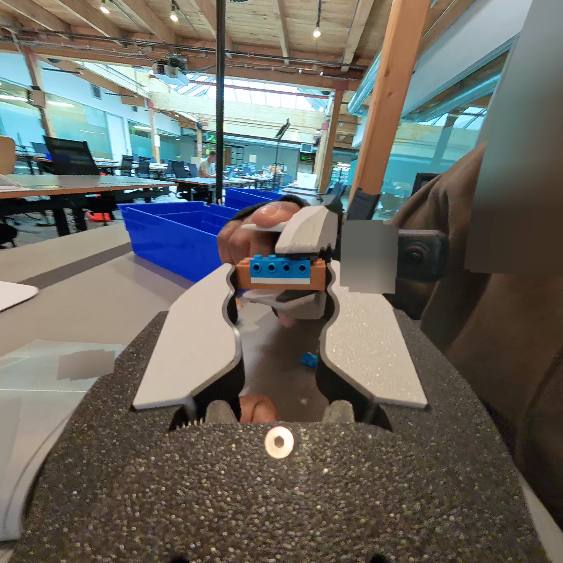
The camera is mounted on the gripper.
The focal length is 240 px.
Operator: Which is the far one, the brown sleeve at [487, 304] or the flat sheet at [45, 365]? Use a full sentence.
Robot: Of the brown sleeve at [487, 304] and the flat sheet at [45, 365], the one farther from the camera is the brown sleeve.
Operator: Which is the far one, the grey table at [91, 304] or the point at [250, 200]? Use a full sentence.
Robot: Of the grey table at [91, 304] and the point at [250, 200], the one farther from the camera is the point at [250, 200].
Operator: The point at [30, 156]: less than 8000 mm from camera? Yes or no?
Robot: Yes.
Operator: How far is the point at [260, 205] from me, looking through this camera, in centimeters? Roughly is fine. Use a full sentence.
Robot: Looking through the camera, the point at [260, 205] is about 21 cm away.
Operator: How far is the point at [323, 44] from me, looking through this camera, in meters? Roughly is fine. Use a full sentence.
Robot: From where the picture was taken, the point at [323, 44] is about 4.63 m away.
